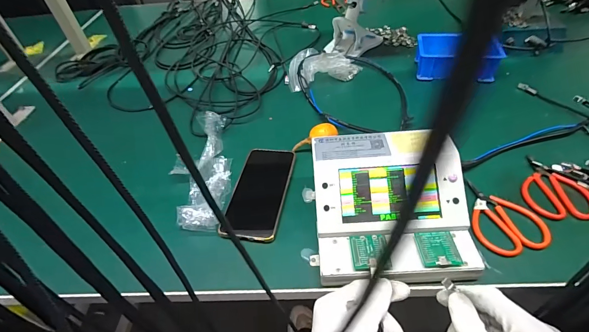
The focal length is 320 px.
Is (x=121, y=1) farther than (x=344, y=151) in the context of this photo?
Yes

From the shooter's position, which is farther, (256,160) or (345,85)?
(345,85)

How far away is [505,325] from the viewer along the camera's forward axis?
0.27m

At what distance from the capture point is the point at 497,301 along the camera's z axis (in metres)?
0.28

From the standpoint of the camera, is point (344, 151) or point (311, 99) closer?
point (344, 151)

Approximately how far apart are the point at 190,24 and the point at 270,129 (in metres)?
0.54

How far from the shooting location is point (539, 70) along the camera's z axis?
610 millimetres

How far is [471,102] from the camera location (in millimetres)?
589

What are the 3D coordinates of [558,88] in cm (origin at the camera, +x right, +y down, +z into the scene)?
(46.0, -13.4, 55.5)

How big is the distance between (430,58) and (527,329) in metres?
0.47

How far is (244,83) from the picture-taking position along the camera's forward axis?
0.66 metres

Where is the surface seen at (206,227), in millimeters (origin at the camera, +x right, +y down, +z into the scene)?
(-113, 78, 408)

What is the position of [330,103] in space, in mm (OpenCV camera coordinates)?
(67, -114, 584)

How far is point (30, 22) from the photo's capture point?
1.04 meters

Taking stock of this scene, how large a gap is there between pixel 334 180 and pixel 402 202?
0.08 meters

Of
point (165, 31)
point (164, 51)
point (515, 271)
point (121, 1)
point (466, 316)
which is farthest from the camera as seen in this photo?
point (121, 1)

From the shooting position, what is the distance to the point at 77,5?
1.14m

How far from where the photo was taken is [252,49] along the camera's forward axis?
2.518ft

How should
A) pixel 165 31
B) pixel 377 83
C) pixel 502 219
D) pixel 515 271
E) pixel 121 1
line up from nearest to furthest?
1. pixel 515 271
2. pixel 502 219
3. pixel 377 83
4. pixel 165 31
5. pixel 121 1

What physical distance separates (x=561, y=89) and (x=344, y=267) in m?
0.52

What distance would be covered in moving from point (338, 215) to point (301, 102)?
296 millimetres

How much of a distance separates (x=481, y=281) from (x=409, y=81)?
410 mm

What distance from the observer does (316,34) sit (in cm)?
81.3
